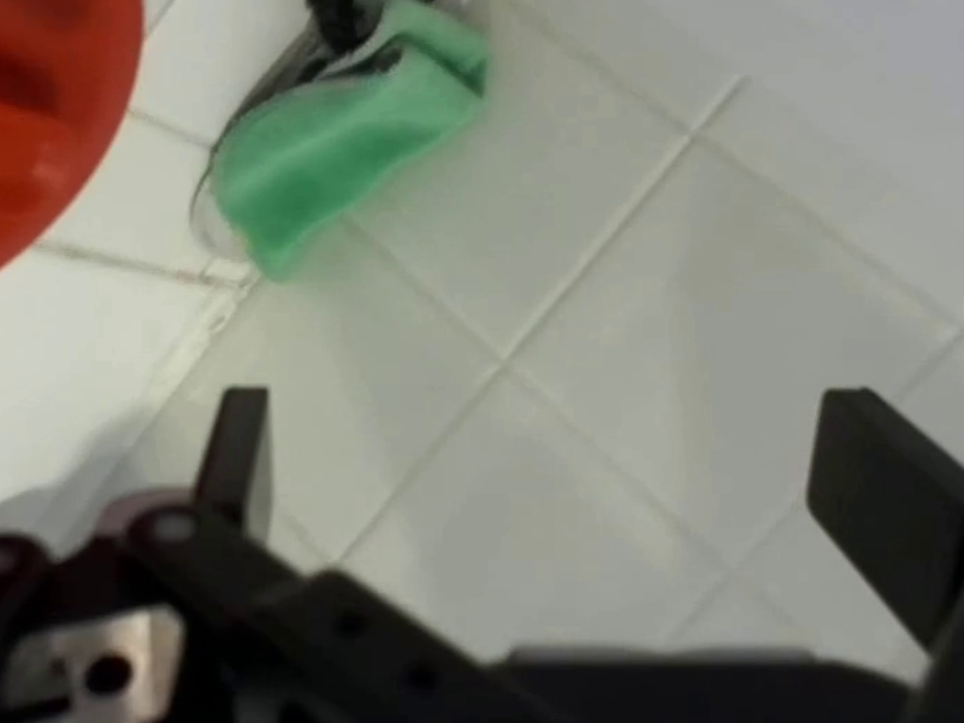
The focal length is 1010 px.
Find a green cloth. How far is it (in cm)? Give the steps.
Location: (309, 151)
Opposite edges: (231, 223), (465, 26)
Span in the image = sqrt((465 - 231)^2 + (223 - 26)^2) = 306 px
Physical span ≈ 11.5 cm
Depth = focal length * physical span / span in the image = 1010 * 11.5 / 306 = 38.0 cm
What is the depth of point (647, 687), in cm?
9.3
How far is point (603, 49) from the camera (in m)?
0.385
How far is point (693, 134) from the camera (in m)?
0.369
